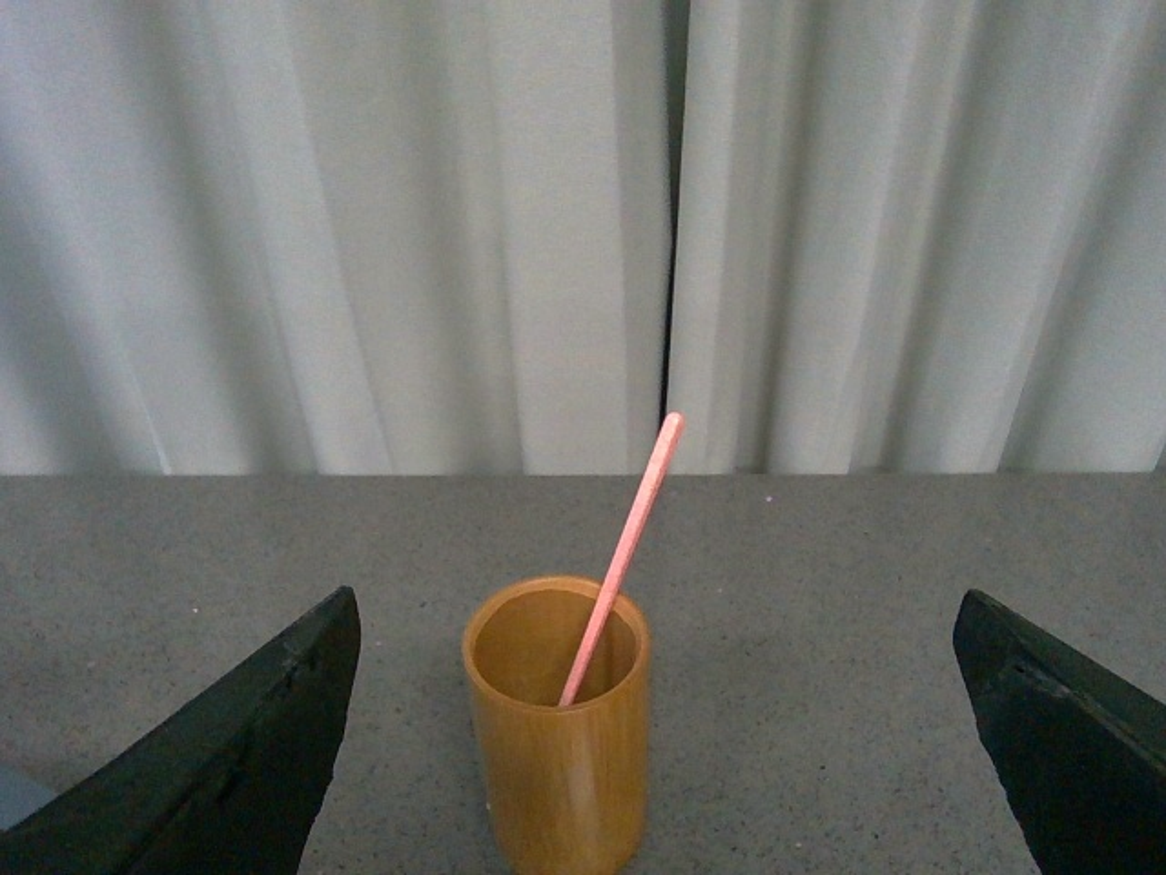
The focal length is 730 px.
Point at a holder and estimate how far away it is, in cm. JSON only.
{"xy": [558, 730], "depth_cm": 28.2}
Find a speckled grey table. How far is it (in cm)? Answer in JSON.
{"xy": [820, 584], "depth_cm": 53.2}
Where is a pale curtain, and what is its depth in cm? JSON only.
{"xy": [365, 219], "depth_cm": 54.5}
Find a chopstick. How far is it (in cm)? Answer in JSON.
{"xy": [625, 556], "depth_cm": 32.2}
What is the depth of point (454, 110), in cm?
53.3
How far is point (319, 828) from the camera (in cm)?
36.9
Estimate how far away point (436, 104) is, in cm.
52.8
